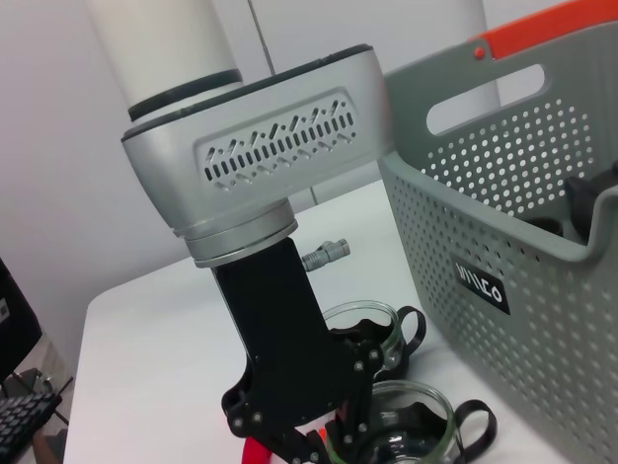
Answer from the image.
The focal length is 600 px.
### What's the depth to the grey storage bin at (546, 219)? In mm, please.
525

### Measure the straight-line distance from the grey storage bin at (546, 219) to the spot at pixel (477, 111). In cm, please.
32.4

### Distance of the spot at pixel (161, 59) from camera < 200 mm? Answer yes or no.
No

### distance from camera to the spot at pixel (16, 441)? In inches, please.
34.3

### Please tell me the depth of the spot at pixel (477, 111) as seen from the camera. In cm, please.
81.0

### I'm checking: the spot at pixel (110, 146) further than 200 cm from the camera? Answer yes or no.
No

